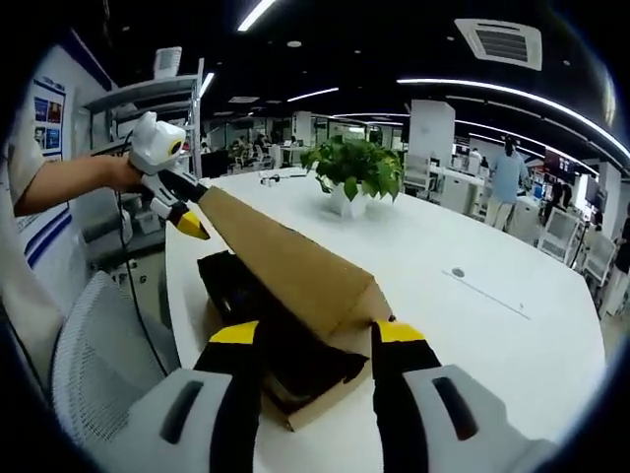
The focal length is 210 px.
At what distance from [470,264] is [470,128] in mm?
6660

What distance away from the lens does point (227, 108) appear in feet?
17.643

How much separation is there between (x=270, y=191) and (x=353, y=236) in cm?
61.2

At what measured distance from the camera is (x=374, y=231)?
660mm

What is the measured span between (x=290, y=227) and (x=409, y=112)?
626.5 centimetres

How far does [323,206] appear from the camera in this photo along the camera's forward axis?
0.859 meters

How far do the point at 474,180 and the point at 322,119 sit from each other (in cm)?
499.9

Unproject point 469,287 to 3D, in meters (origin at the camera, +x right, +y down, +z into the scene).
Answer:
(0.366, 0.130, 0.385)

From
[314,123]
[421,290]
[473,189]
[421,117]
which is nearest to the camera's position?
[421,290]

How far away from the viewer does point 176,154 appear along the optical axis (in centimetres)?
24.0

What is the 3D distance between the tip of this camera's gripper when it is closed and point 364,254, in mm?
413

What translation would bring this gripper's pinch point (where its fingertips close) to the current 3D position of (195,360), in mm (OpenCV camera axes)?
(-192, 136, 101)

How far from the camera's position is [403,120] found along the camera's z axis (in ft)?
17.124

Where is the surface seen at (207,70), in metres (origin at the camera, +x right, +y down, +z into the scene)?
(-2.142, -3.194, 2.715)

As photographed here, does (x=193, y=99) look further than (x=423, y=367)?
Yes

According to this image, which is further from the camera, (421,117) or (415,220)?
(421,117)

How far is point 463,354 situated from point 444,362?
0.043m

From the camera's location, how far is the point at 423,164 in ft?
9.625

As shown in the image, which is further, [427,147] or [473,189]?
[427,147]

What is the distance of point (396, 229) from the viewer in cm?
67.6

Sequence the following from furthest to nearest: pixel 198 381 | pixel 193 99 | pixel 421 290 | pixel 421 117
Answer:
pixel 421 117 > pixel 193 99 > pixel 421 290 > pixel 198 381

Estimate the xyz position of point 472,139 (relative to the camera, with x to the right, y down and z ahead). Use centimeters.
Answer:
(481.9, -288.6, 458.6)

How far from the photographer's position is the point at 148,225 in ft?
5.812

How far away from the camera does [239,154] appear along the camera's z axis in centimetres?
523.6

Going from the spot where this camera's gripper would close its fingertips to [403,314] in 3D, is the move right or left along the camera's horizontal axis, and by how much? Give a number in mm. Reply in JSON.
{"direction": "right", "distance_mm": 147}

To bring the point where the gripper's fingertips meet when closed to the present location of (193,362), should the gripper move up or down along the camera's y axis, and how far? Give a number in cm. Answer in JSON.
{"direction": "down", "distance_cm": 13.7}

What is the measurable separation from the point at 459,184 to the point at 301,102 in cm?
553.8
